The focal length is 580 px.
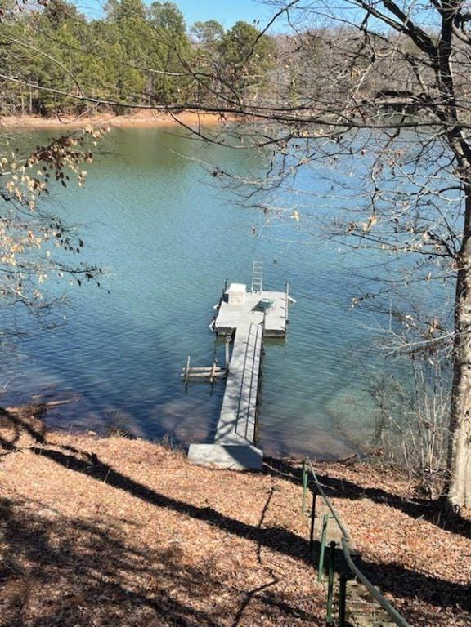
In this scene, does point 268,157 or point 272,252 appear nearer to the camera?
point 268,157

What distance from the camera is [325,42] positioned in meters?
5.58

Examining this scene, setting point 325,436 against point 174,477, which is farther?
point 325,436

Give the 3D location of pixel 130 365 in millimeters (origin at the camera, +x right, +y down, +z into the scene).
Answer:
(-3251, 1607, 18062)

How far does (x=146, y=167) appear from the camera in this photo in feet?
135

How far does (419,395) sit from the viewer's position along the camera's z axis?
12242mm

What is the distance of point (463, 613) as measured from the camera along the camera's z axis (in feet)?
16.9

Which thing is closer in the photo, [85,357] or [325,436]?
[325,436]

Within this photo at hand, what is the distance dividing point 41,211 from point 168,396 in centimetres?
855

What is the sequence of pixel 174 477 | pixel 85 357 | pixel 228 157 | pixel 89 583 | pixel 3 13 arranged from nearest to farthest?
pixel 89 583, pixel 3 13, pixel 174 477, pixel 85 357, pixel 228 157

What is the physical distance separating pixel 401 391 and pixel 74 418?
8.16 m

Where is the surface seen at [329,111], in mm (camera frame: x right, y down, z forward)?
(607, -1312, 3785)

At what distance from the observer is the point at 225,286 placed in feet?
79.8

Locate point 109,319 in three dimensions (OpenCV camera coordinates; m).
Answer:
(-4.51, 0.22, 20.83)

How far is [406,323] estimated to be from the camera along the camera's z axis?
7555 mm

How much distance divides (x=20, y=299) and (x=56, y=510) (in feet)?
14.1

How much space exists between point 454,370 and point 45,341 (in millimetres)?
15103

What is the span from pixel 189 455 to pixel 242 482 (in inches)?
79.8

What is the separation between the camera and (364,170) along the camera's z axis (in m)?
10.1

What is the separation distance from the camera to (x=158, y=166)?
1642 inches

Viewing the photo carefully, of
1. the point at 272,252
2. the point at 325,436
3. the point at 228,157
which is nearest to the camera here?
the point at 325,436

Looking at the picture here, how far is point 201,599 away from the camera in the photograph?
512 cm

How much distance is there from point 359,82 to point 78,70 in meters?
3.99
